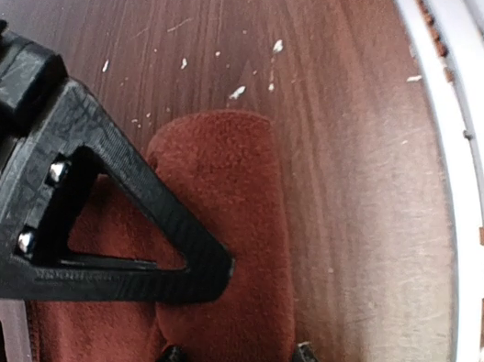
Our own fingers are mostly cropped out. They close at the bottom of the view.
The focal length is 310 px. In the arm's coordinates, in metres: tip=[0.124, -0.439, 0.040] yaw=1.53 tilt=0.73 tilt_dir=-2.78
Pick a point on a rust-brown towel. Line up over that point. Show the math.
Rust-brown towel: pixel (217, 159)
Going straight down, the gripper lands at: (241, 357)
Gap right in the picture ≈ -0.010 m
Gap up in the picture ≈ 0.072 m
Picture right, in the arm's axes = (cos(yaw), sin(yaw)) = (cos(1.53), sin(1.53)) = (0.041, 0.999)
Picture up, in the arm's axes = (-sin(yaw), cos(yaw)) = (-0.999, 0.041)
Move = gap right × picture right + gap up × picture up = -0.010 × (0.041, 0.999) + 0.072 × (-0.999, 0.041) = (-0.072, -0.007) m
Goal = tip + move = (0.124, -0.439) + (-0.072, -0.007) = (0.052, -0.446) m
Distance to move = √((-0.072)² + (-0.007)²) = 0.072 m
Lined up before the move (within 0.02 m)? 0.072 ≥ 0.02, so no
